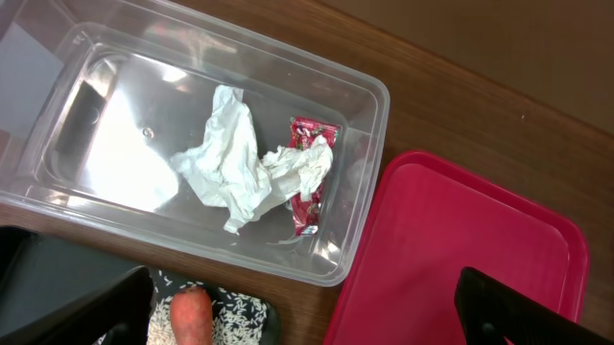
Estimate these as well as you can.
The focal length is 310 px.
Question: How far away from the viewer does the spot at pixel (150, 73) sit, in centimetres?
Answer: approx. 34.0 centimetres

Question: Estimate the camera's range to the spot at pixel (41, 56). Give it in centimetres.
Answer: approx. 27.8 centimetres

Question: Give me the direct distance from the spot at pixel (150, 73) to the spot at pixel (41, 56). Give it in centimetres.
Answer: approx. 9.1 centimetres

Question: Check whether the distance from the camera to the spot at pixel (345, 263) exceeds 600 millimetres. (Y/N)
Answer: N

